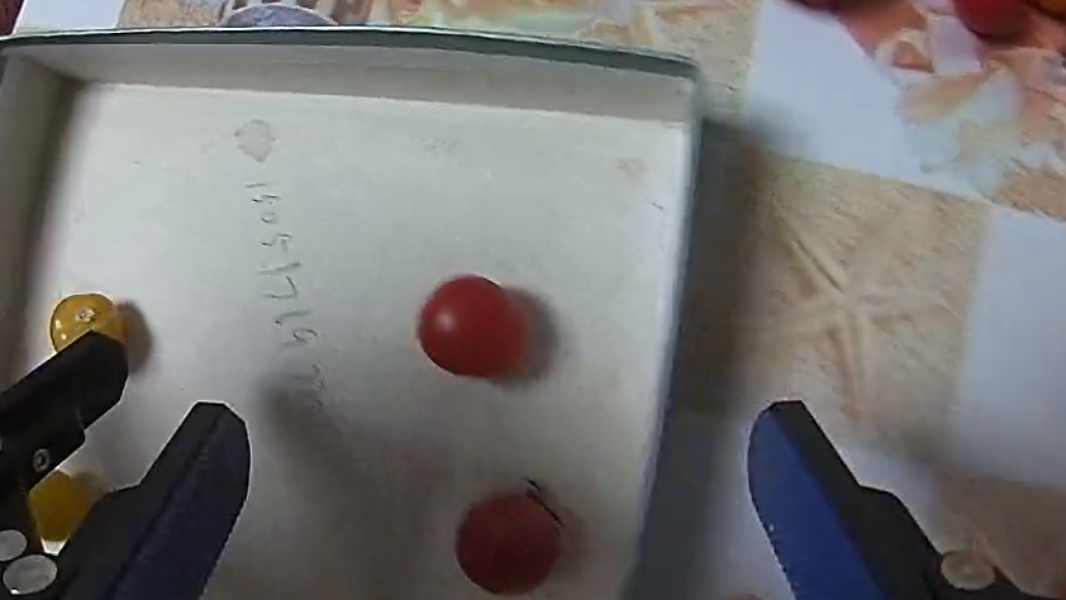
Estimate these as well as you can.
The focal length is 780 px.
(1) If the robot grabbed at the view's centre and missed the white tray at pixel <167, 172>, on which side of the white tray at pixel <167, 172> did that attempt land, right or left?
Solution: right
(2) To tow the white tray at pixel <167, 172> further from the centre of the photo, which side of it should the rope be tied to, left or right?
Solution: left
